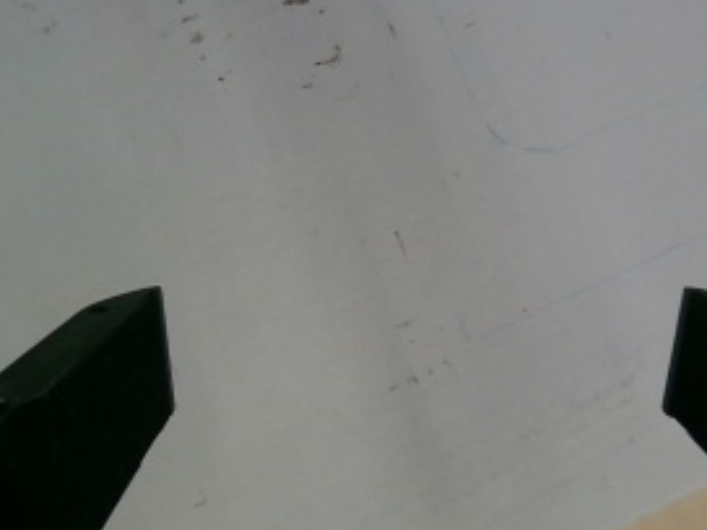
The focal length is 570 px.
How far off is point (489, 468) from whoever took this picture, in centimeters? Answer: 27.8 centimeters
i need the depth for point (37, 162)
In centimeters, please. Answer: 26.7 centimeters
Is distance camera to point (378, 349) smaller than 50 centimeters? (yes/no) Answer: yes
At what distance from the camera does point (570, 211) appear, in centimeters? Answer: 28.6 centimeters
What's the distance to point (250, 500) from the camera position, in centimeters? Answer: 26.9 centimeters
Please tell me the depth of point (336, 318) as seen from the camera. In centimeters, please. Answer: 27.5 centimeters
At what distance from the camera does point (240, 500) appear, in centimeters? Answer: 26.9 centimeters
